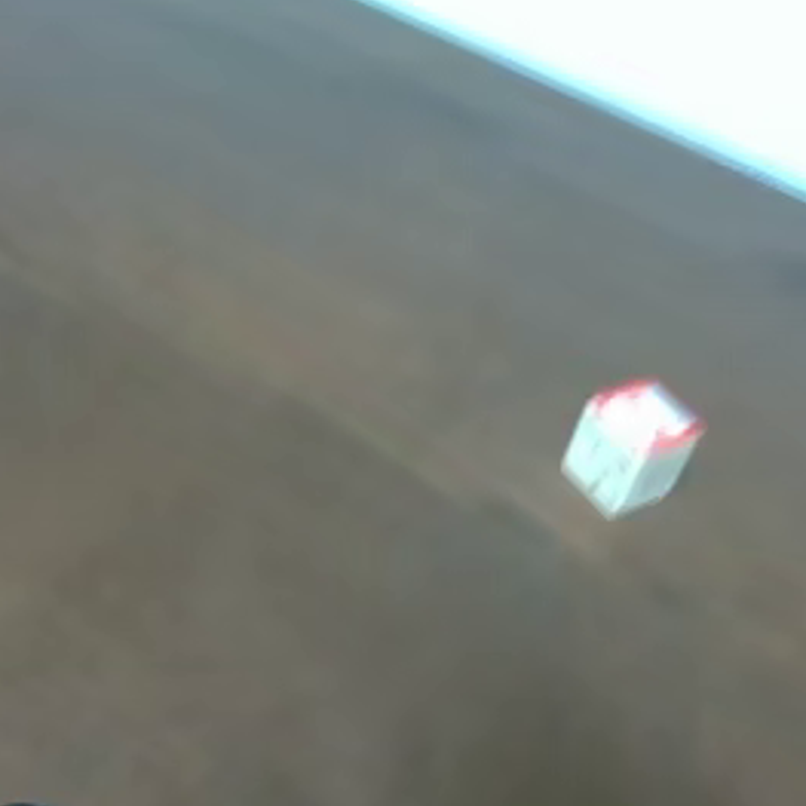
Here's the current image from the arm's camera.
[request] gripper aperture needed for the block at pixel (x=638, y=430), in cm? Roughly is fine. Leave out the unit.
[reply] 4
